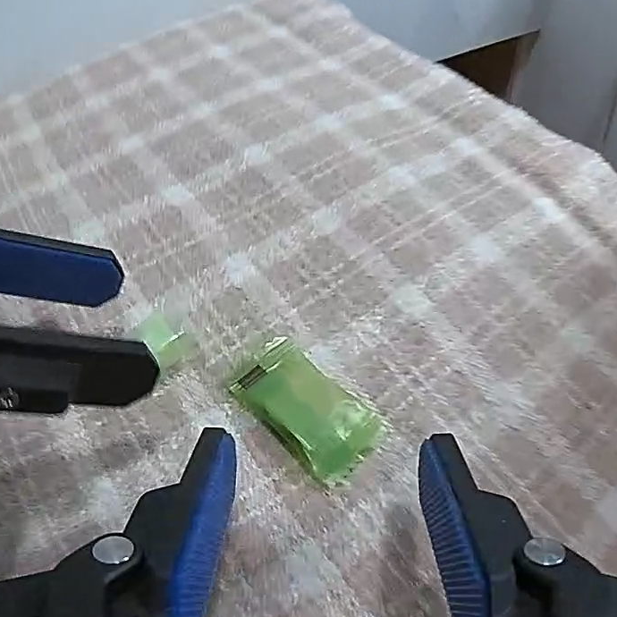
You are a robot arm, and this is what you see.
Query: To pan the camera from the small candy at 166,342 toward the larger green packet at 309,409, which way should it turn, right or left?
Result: Right.
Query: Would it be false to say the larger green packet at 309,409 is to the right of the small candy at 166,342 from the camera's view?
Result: No.
